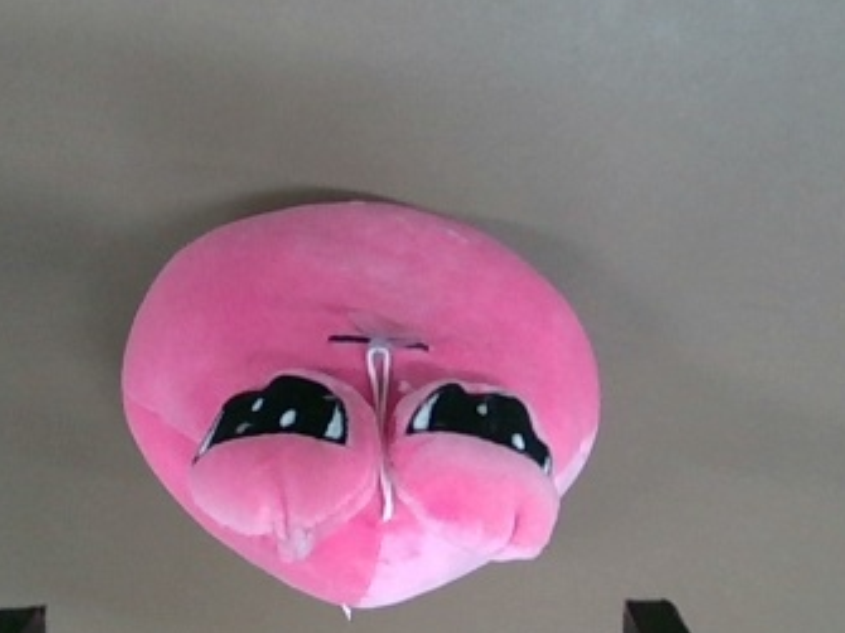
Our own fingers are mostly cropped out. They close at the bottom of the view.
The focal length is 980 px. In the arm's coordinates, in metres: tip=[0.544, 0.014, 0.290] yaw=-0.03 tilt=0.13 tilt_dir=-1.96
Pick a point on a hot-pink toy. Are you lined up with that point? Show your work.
Hot-pink toy: pixel (359, 387)
Spot straight below the gripper: (388, 321)
Offset right in the image ≈ -0.009 m
Offset up in the image ≈ -0.016 m
Image right, in the arm's axes = (cos(yaw), sin(yaw)) = (cos(-0.03), sin(-0.03)) = (1.000, -0.030)
Image up, in the arm's axes = (-sin(yaw), cos(yaw)) = (0.030, 1.000)
Move = offset right × image right + offset up × image up = -0.009 × (1.000, -0.030) + (-0.016) × (0.030, 1.000) = (-0.009, -0.016) m
Target = tip + move = (0.544, 0.014) + (-0.009, -0.016) = (0.535, -0.002) m
Length of the move = √((-0.009)² + (-0.016)²) = 0.018 m
Lined up (within 0.02 m)? 0.018 < 0.02, so yes
